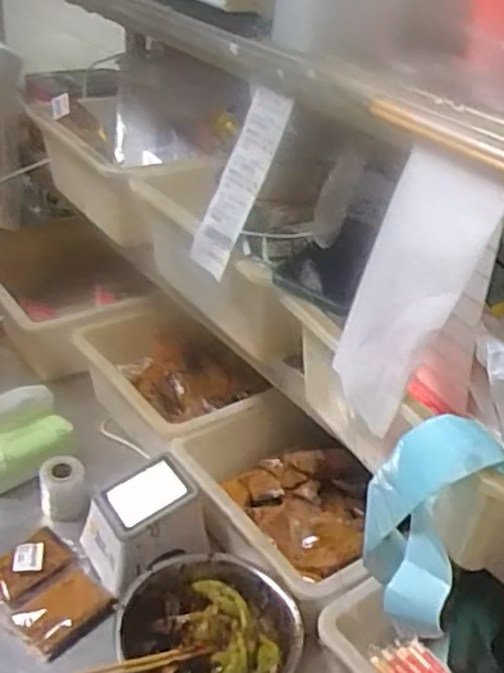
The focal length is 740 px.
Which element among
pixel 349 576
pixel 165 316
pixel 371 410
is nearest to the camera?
pixel 371 410

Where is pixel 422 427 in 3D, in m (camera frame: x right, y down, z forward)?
(0.109, 0.059, 0.475)

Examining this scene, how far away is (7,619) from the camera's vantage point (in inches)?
31.14

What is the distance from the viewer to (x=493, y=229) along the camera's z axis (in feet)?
1.54

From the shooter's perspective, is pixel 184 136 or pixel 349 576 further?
pixel 184 136

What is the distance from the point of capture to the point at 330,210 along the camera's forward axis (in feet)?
2.10

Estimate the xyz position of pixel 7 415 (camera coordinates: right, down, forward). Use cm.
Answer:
(-31.9, 10.2, 96.9)

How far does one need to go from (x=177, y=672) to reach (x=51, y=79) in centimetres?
89.1

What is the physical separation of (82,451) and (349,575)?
43.7cm

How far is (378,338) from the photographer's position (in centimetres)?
51.3

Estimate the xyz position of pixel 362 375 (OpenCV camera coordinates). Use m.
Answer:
(0.078, 0.028, 0.525)

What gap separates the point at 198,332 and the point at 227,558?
419 mm

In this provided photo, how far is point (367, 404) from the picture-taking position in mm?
526

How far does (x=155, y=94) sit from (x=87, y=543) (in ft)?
2.08

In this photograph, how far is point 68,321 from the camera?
1124mm

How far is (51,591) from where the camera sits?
2.661 feet

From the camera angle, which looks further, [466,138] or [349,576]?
[349,576]

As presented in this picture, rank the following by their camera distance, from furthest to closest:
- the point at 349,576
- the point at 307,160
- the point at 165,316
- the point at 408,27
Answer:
the point at 165,316 → the point at 307,160 → the point at 349,576 → the point at 408,27

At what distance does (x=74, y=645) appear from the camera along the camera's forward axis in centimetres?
77.5

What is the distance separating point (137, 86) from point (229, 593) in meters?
0.72

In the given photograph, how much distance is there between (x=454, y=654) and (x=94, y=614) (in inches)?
14.90

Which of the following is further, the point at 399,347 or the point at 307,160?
the point at 307,160

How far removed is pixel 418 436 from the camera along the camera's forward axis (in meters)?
0.48
